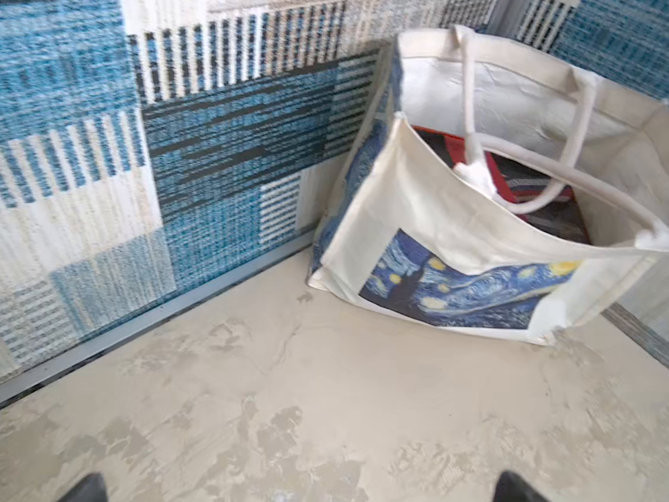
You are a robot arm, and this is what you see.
Which sits closer to the camera, pixel (324,214) or pixel (529,198), in this frame? Of the two, pixel (324,214) and pixel (529,198), the one nearest the camera is pixel (529,198).
Depth of pixel (653,329) from the viewer? Answer in cm. Pixel (653,329) lies at roughly 65.9 cm from the camera.
depth check: pixel (193,191) vs pixel (650,287), which is farther In this photo, of pixel (193,191) and pixel (650,287), the more distant one is pixel (650,287).
How much distance separates the camera from pixel (374,329)? Answer in cm. Pixel (374,329) is at a depth of 54.1 cm.
From where this photo was taken, how far away is pixel (405,439)? Answer in cm. The camera sees pixel (405,439) at a depth of 45.5 cm.
What is the Euclidean distance between pixel (650,287) and pixel (405,439)? Answer in cm. A straight line from pixel (650,287) to pixel (405,439) would be 46.7 cm long.
